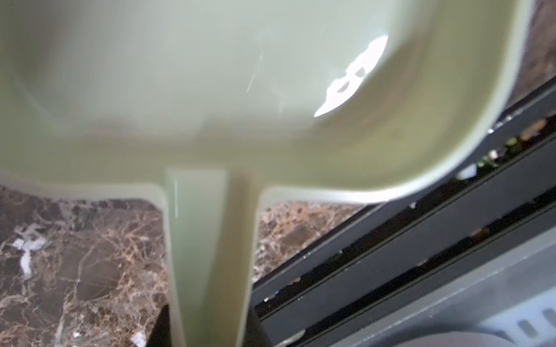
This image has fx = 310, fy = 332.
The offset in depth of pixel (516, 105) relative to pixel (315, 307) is -4.0 centimeters.
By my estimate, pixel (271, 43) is 8.2 centimeters from the camera.
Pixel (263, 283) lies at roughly 14.8 centimeters from the camera.
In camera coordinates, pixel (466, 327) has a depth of 17.9 centimeters.
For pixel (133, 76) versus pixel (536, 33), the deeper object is pixel (536, 33).
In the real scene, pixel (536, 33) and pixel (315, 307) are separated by 12.7 centimeters, point to point.
